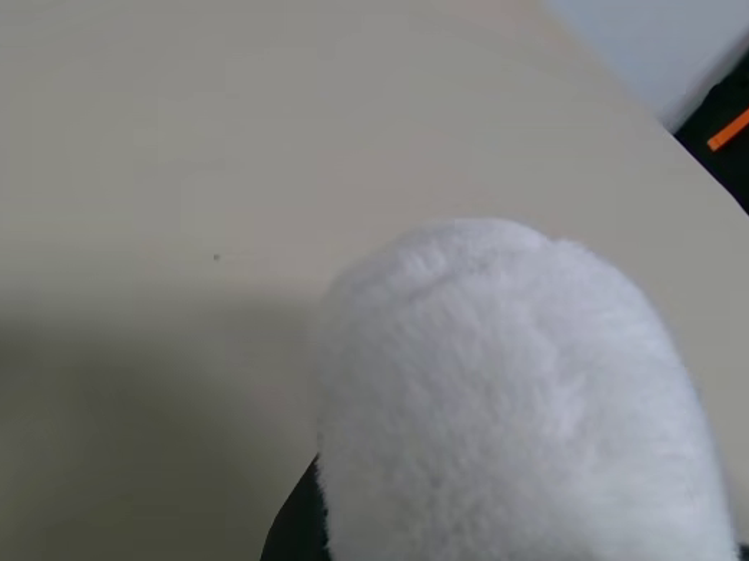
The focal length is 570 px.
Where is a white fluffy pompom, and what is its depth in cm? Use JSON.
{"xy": [524, 444], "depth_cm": 6.7}
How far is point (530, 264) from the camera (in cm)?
7.2
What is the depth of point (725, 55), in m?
0.94
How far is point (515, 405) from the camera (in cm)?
6.9
